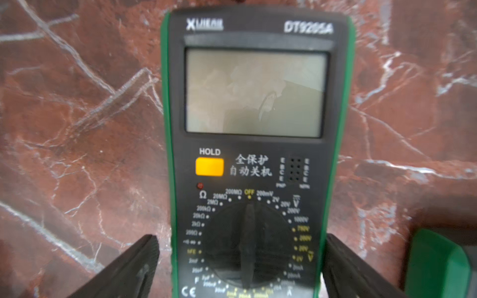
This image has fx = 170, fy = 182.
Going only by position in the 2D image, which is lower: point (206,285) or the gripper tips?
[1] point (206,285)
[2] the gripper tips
[1] point (206,285)
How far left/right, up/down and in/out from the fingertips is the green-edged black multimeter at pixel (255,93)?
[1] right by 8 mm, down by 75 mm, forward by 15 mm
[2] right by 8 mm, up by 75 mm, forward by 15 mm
[2] right by 8 mm, up by 75 mm, forward by 15 mm
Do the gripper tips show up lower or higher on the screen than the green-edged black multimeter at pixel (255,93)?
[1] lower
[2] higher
[1] lower
